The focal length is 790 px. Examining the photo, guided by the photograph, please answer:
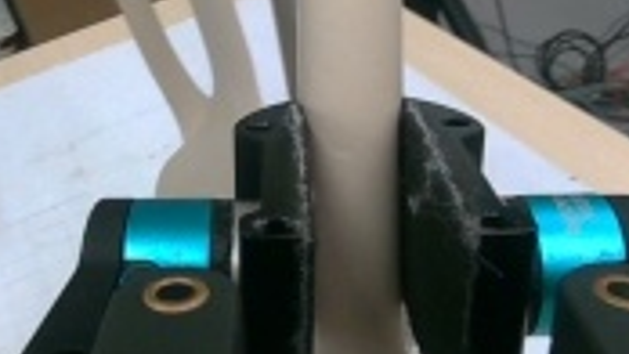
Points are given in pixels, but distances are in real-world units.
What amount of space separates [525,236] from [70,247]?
46.9 centimetres

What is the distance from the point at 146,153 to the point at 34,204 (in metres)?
0.088

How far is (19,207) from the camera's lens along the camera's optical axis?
54.6 cm

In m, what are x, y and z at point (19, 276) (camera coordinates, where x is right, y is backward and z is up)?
(-0.187, -0.490, -0.063)

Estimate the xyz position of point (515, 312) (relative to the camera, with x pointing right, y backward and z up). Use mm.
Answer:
(19, -77, -13)

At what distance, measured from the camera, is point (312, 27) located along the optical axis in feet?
0.319

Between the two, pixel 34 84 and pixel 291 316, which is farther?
pixel 34 84

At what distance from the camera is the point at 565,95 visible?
1.655 metres

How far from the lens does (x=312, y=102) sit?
10.0cm

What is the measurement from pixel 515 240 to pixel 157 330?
0.034m

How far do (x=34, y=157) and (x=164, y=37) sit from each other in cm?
35.0

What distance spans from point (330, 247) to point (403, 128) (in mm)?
18

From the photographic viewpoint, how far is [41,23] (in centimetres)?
203.0

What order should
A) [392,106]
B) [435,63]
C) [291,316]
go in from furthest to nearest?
[435,63]
[392,106]
[291,316]

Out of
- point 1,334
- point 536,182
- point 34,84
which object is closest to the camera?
point 1,334

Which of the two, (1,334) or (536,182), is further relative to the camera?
(536,182)

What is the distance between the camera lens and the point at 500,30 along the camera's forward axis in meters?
1.907

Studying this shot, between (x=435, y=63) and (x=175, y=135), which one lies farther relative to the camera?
(x=435, y=63)

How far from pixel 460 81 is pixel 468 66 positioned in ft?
0.085

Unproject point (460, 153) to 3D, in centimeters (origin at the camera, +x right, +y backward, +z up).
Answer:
(1.6, -9.0, 0.3)

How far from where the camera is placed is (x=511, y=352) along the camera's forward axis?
0.079m

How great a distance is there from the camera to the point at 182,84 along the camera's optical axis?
0.296 meters

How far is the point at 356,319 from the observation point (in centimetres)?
10.4
